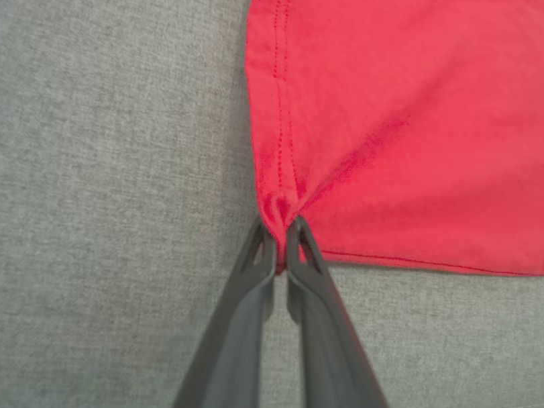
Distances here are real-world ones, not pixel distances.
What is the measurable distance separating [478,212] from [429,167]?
4.0 cm

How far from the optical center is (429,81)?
0.183 m

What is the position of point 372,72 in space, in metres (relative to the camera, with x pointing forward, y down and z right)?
(0.170, -0.069, 0.052)

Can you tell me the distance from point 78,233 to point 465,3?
0.279 m

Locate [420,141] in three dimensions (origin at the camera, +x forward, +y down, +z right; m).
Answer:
(0.179, -0.034, 0.081)

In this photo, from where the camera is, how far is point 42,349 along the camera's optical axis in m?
0.093

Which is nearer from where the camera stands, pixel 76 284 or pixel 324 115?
pixel 76 284

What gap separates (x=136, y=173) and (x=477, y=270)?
16.3cm

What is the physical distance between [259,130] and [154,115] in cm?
3.8

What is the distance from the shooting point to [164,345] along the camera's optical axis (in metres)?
0.105

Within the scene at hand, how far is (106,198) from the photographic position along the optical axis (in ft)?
0.349

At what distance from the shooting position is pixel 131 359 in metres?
0.101

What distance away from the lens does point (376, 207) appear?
0.485ft

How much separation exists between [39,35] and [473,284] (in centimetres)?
20.8

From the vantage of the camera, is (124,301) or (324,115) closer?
(124,301)

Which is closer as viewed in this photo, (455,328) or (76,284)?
(76,284)

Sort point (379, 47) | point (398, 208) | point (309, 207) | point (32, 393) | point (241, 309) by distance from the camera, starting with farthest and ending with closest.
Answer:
1. point (379, 47)
2. point (398, 208)
3. point (309, 207)
4. point (32, 393)
5. point (241, 309)

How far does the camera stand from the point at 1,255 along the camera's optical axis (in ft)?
0.305

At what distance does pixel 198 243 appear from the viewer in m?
0.114

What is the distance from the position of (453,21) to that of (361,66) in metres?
0.097

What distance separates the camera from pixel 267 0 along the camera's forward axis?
15.2cm

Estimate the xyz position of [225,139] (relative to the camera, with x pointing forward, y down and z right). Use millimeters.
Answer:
(126, -25, -18)

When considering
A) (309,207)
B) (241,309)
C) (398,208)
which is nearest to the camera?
(241,309)
